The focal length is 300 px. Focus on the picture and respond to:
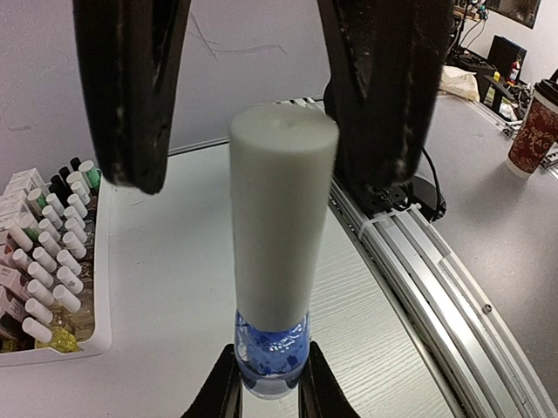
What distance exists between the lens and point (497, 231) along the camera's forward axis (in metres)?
0.346

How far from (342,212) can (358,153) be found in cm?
34.5

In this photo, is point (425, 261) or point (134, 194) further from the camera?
point (134, 194)

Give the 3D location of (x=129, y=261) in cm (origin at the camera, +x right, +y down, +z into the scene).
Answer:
(-17.0, 7.0, 32.6)

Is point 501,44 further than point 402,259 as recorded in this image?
Yes

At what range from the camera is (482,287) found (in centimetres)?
28.6

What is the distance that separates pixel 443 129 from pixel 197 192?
0.497 m

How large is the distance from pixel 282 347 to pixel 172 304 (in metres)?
0.265

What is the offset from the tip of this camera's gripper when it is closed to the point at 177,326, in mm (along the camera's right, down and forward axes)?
(-95, 72, 181)

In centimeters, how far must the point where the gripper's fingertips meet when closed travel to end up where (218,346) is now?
19.7

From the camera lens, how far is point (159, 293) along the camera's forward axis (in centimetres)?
30.0

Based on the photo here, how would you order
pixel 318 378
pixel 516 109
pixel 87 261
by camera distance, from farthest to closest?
1. pixel 516 109
2. pixel 87 261
3. pixel 318 378

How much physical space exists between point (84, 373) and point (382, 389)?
0.297m

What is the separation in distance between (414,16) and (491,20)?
378.0 cm

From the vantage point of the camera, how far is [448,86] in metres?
0.645

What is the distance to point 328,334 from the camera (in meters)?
0.272

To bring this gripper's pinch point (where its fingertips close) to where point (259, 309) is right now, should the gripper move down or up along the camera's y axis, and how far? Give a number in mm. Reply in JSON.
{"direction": "up", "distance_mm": 32}

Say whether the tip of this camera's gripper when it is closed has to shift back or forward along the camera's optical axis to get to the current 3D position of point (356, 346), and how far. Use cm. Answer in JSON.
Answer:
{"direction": "forward", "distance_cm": 17.0}

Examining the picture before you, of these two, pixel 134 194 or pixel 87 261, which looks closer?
pixel 87 261

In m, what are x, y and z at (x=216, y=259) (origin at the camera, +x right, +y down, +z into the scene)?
(-0.062, 0.064, 0.333)

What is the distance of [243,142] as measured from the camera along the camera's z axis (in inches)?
1.39

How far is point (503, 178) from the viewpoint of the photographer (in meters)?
0.429

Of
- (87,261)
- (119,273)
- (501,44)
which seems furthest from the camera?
(501,44)

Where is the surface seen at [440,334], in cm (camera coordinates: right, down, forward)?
(17.7, 13.7, 25.4)

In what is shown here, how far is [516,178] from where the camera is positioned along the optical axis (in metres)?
0.429

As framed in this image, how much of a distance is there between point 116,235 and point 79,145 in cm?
19.7

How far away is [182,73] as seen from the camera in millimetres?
422
